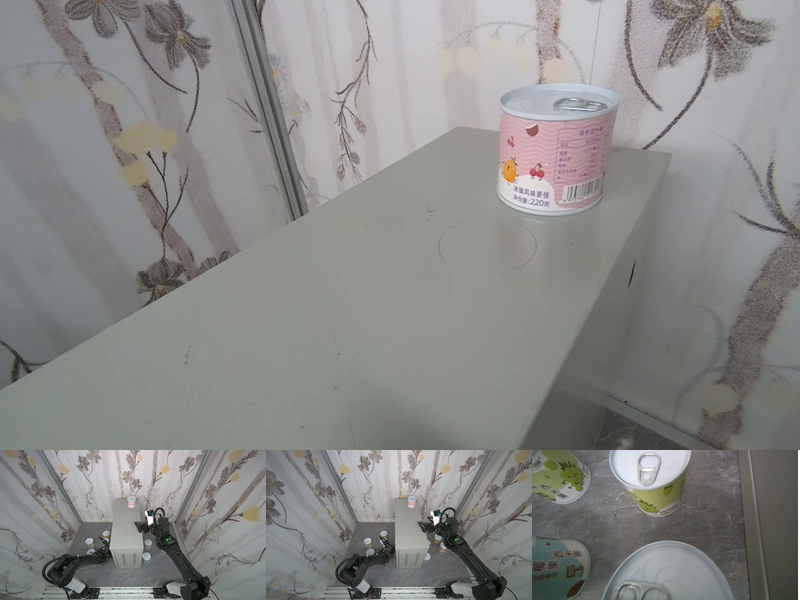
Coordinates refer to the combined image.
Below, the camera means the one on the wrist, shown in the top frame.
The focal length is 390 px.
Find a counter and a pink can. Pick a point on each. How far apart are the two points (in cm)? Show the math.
Counter: pixel (268, 340), depth ~ 19.5 cm
Pink can: pixel (555, 160), depth ~ 24.4 cm
Gap across the image ~ 18.7 cm
Depth gap = 24.4 - 19.5 = 4.9 cm
Distance = sqrt(gap across the image**2 + depth gap**2) = sqrt(18.7**2 + 4.9**2) = 19.3 cm
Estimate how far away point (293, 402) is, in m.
0.164
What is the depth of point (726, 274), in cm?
42.1
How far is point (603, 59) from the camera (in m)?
0.407
